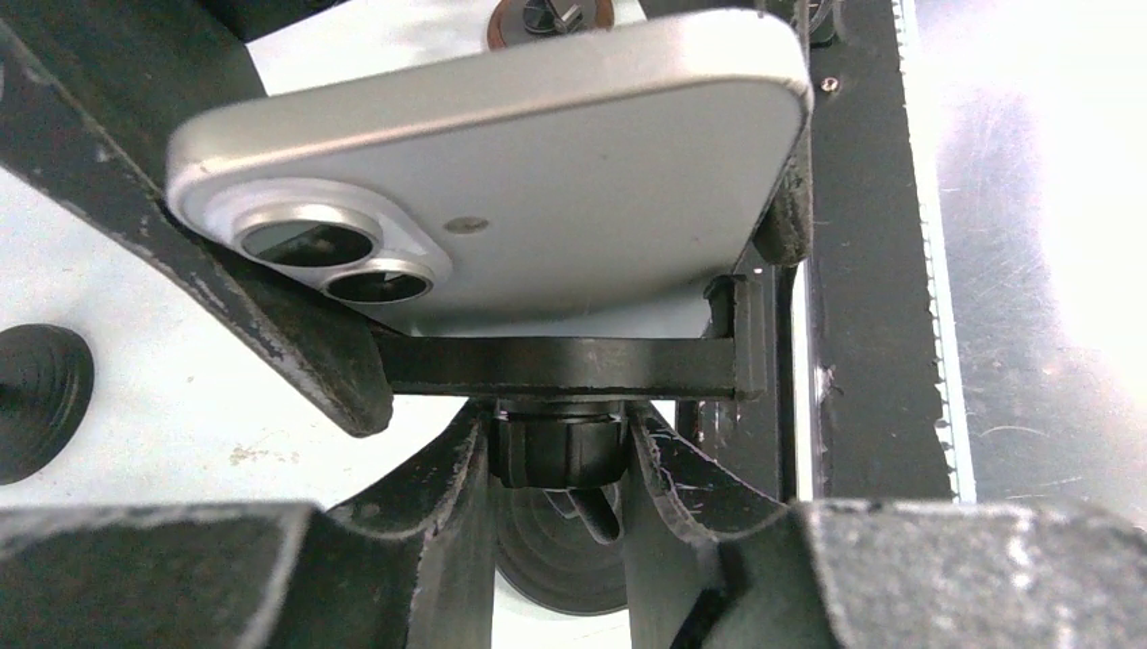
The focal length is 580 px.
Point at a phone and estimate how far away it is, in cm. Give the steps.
Pixel: (511, 189)
Edge pixels: (245, 255), (788, 156)
Span in the image = √((788 - 245)² + (255 - 156)²) = 552 px
True span ≈ 6.5 cm
Distance from the camera = focal length · true span / span in the image = 580 · 6.5 / 552 = 6.8 cm
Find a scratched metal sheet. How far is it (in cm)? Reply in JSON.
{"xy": [1034, 64], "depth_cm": 33.3}
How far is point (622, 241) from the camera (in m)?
0.083
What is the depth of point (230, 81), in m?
0.099
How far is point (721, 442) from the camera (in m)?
0.303
